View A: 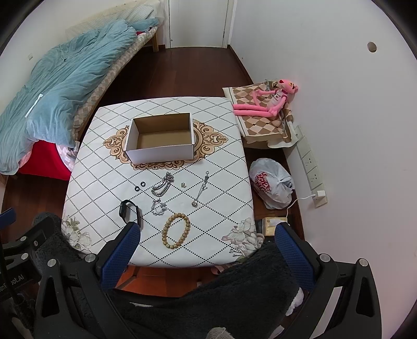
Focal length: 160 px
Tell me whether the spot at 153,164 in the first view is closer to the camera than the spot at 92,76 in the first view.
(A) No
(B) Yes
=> B
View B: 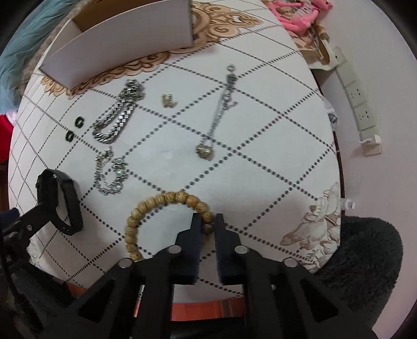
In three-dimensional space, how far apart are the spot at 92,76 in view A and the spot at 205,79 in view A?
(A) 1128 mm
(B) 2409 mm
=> A
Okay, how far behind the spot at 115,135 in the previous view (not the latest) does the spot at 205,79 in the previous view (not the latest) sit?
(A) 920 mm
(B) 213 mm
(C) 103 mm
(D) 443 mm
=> A
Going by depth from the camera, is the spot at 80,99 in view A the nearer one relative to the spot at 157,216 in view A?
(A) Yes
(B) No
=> B
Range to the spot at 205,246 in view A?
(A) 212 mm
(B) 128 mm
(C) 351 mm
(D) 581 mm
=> C
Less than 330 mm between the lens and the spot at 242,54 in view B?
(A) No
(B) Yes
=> B
